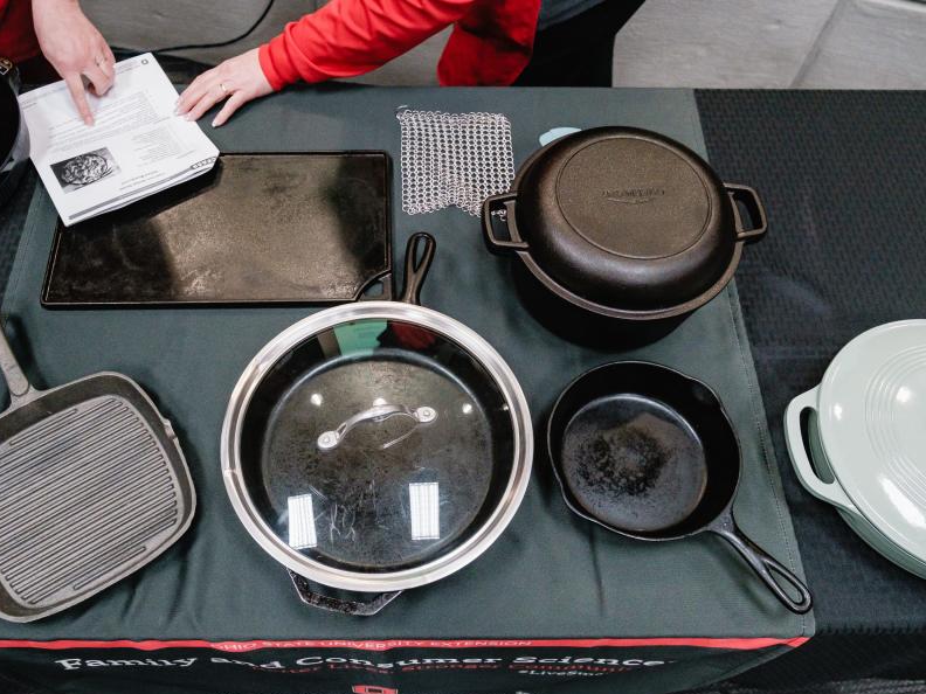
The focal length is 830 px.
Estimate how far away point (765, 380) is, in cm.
93.7
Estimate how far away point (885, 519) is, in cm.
79.9
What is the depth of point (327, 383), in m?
0.849
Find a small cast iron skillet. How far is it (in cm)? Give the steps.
Pixel: (656, 462)
Edges: (567, 387), (810, 597)
Apparent size = √((810 − 567)² + (597 − 387)²) = 321 px
Real size ≈ 33.3 cm
Depth = focal length × real size / apparent size = 830 × 33.3 / 321 = 86.1 cm
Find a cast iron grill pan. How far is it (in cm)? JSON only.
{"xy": [62, 491], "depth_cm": 83.9}
